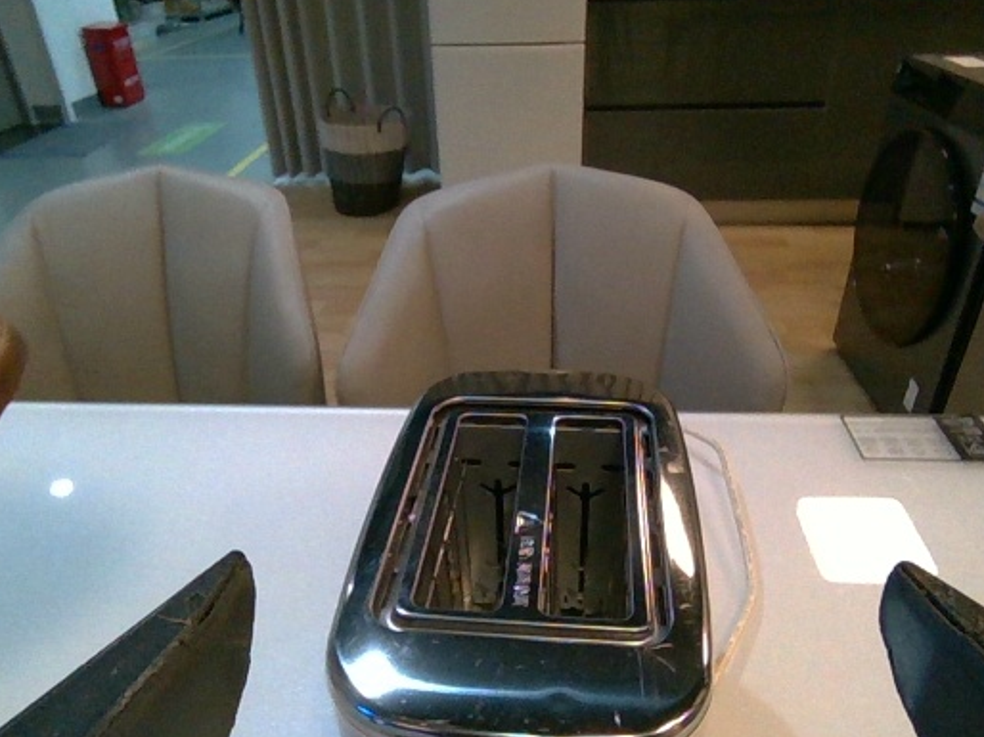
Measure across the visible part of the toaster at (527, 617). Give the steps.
Physical size ≈ 15.1 cm
Endpoints: (335, 617), (707, 617)
Size in pixels = 707 - 335 = 372 px
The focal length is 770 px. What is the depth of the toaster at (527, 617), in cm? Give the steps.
Depth = focal length * physical size / size in pixels = 770 * 15.1 / 372 = 31.3 cm
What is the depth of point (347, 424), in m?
0.78
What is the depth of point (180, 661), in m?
0.08
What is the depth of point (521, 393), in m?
0.44
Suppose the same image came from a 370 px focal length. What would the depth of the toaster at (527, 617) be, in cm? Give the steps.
Depth = focal length * physical size / size in pixels = 370 * 15.1 / 372 = 15.0 cm
